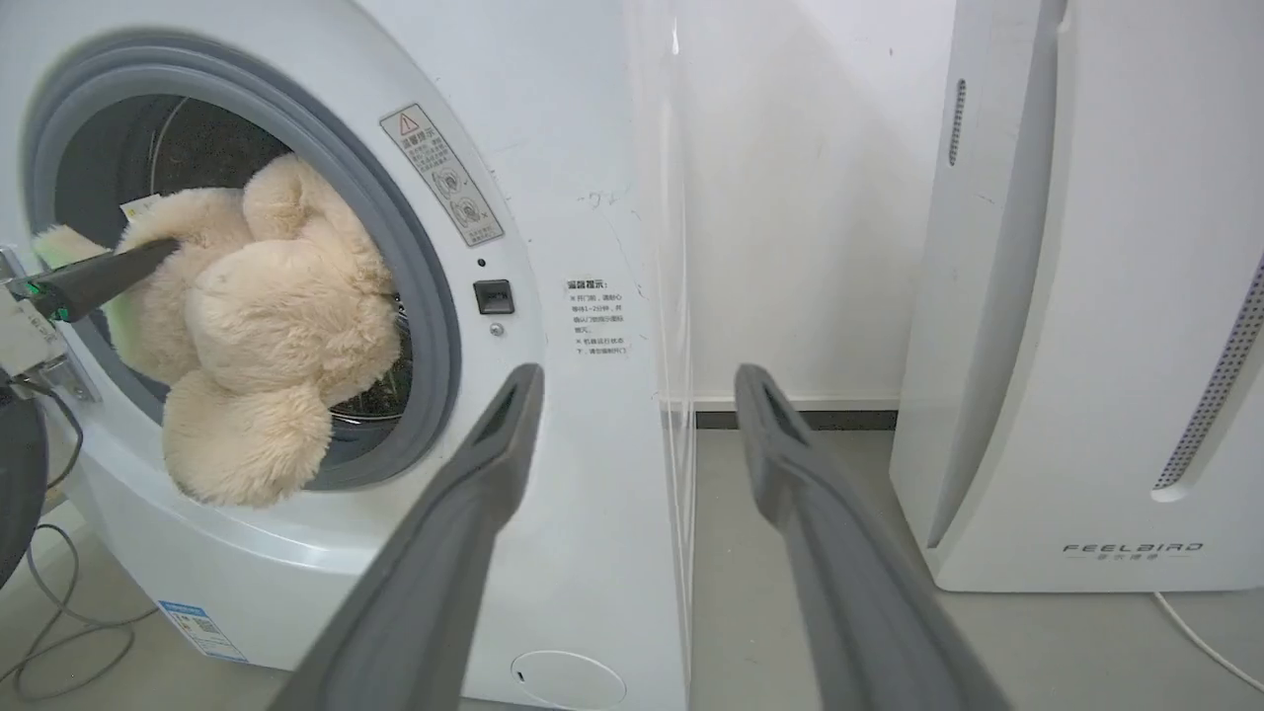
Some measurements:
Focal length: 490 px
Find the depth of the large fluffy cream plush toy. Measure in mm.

267 millimeters

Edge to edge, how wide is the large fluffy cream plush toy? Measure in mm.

171 millimeters

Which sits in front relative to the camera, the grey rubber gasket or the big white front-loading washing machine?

the big white front-loading washing machine

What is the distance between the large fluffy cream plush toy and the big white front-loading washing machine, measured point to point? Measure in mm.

186 millimeters

